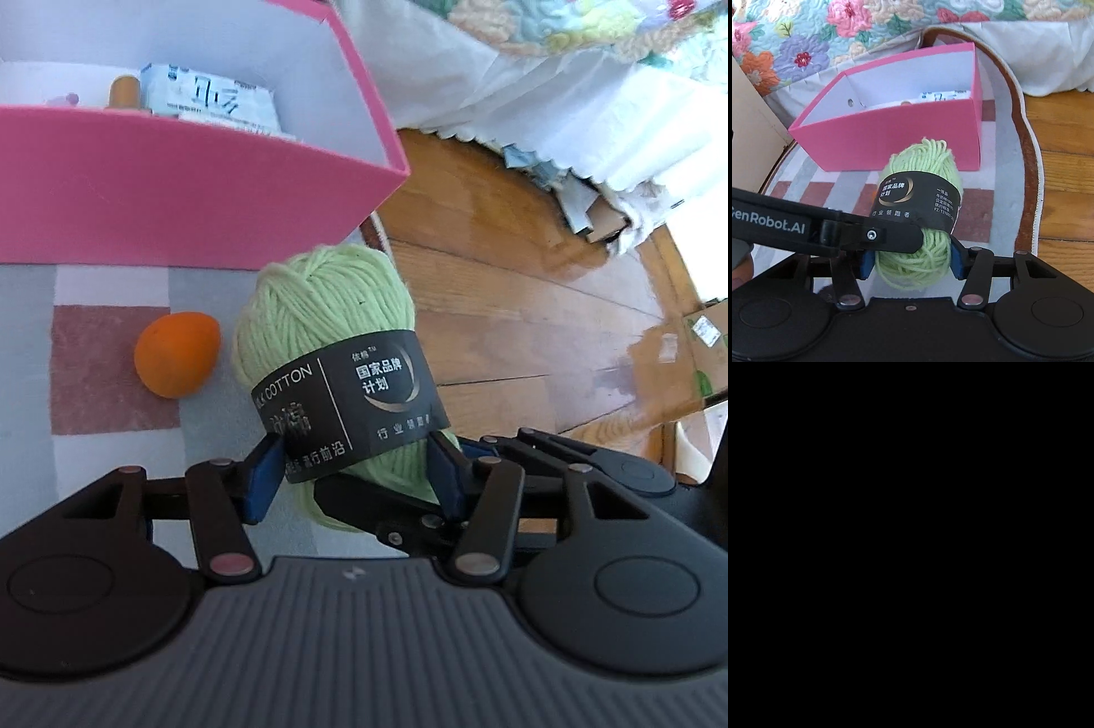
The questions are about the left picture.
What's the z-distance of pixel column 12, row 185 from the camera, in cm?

11.6 cm

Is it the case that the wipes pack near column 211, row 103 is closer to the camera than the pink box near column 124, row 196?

no

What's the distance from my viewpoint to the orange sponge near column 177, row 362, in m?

0.179 m

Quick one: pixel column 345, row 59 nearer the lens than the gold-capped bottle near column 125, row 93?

no

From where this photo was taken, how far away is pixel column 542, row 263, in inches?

22.4 in

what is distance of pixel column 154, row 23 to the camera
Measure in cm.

21.2 cm

